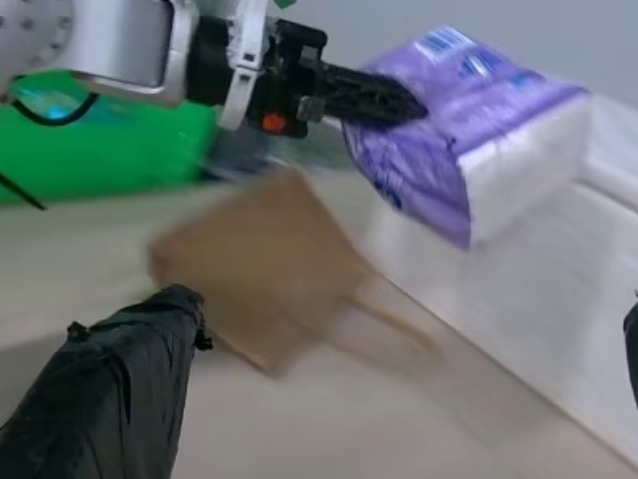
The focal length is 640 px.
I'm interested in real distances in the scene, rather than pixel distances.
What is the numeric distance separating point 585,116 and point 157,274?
29.0 cm

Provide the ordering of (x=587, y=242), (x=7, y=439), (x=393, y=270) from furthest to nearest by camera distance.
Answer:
1. (x=393, y=270)
2. (x=587, y=242)
3. (x=7, y=439)

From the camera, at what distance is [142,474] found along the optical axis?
0.076m

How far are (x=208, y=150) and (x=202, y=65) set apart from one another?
0.379m

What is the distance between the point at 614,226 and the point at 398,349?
6.76 inches

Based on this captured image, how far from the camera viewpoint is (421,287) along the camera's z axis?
21.21 inches

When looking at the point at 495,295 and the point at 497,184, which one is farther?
the point at 495,295

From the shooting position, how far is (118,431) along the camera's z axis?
68 mm

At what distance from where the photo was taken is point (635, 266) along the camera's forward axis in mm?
392

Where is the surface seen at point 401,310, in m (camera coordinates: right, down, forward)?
(0.067, 0.058, 0.510)

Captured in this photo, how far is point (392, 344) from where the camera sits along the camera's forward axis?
469 mm

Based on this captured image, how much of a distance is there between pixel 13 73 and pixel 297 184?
261 mm

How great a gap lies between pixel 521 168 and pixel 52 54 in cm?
25.1

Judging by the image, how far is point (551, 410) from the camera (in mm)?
436

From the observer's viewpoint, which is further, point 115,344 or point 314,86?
point 314,86

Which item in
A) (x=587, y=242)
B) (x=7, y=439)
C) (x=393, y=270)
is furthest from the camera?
(x=393, y=270)

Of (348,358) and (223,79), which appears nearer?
(223,79)

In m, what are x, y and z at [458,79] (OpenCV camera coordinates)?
(0.086, -0.098, 0.396)

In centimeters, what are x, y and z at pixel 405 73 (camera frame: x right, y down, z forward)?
(5.5, -10.6, 41.1)

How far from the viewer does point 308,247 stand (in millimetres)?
506

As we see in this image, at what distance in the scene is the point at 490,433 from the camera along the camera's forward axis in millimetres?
404

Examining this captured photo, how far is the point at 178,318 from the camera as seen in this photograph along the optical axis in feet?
0.303

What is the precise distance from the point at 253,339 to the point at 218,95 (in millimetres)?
167
